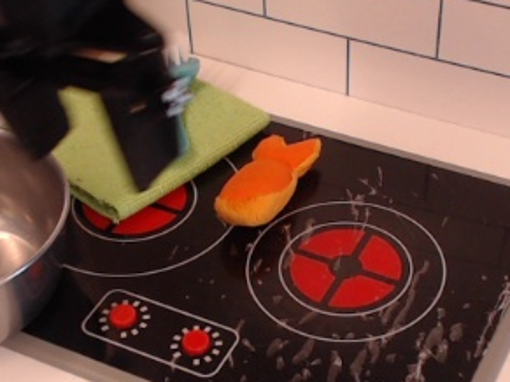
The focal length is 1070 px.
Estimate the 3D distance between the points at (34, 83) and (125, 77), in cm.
7.0
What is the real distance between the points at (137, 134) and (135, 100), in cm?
1.3
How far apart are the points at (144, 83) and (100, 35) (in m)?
0.022
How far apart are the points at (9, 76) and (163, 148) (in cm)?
6.6
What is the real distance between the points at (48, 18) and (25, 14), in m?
0.010
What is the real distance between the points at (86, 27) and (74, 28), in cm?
0.5
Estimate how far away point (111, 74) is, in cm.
38.6
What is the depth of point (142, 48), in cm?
36.2
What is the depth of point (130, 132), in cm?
38.5
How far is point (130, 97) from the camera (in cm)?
37.4
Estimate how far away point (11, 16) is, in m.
0.377
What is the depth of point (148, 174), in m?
0.404
